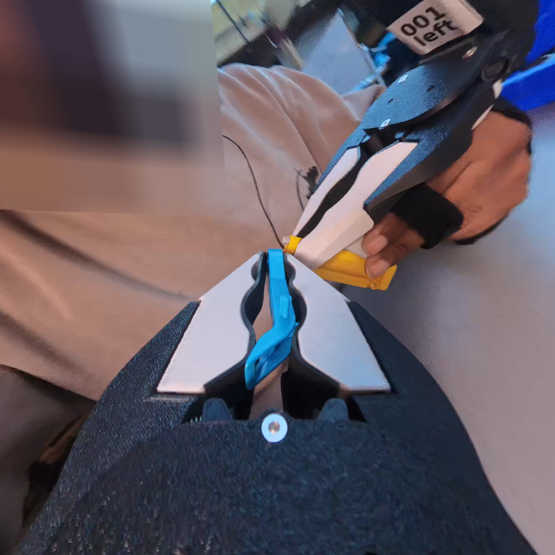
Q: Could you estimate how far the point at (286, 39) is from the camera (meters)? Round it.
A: 4.45 m
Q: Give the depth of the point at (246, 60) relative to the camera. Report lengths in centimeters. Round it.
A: 407 cm
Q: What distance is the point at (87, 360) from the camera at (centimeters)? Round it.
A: 21 cm
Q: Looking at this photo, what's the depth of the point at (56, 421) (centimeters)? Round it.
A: 22 cm
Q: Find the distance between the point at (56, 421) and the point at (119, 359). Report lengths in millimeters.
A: 91 mm
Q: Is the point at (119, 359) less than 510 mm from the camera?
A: yes
